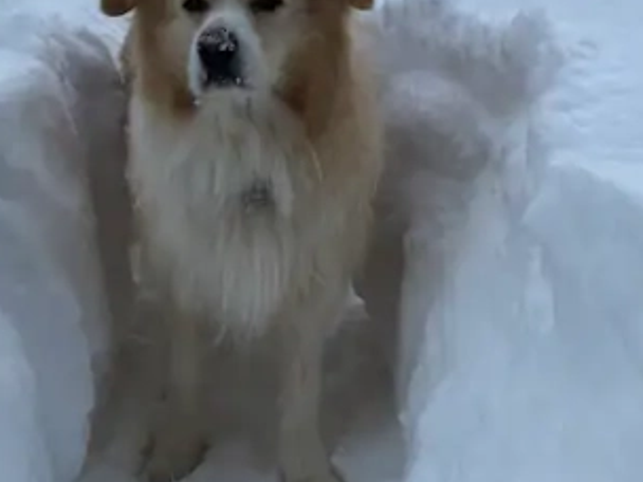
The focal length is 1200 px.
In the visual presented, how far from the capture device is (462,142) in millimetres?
3750

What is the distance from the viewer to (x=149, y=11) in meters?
3.55

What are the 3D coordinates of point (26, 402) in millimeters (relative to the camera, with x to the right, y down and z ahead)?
(-711, 391, 2877)

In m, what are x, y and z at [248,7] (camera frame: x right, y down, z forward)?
(-0.21, -0.66, 3.38)

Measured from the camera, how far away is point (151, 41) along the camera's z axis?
3.56 m

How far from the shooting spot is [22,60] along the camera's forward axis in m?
3.86

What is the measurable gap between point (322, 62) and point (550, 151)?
935 mm

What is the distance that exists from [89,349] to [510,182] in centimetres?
131

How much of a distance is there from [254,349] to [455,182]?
0.81m

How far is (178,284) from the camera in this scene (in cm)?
357

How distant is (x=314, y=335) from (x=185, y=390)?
42cm

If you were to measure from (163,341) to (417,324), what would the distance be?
32.1 inches

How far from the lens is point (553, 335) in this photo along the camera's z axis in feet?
8.30

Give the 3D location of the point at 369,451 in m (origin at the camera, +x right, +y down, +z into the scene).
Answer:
(0.14, 0.62, 3.55)

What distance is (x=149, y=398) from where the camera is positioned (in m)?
3.84

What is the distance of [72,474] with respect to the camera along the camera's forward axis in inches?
124

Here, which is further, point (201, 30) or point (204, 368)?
point (204, 368)

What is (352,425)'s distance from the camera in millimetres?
3717

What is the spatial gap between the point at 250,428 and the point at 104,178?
3.41 ft

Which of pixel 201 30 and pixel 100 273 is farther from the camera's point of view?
pixel 100 273
